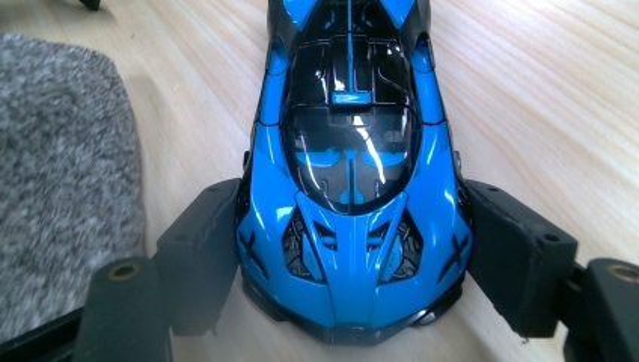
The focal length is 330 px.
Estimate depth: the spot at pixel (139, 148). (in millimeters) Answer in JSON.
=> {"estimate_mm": 134}
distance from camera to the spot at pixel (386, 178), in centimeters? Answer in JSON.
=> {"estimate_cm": 8.0}
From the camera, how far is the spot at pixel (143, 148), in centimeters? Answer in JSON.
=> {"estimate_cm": 13.4}
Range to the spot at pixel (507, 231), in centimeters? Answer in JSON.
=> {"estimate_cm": 7.0}
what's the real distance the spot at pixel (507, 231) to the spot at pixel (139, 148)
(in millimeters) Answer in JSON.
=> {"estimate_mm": 133}
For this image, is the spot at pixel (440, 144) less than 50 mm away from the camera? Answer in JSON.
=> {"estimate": false}
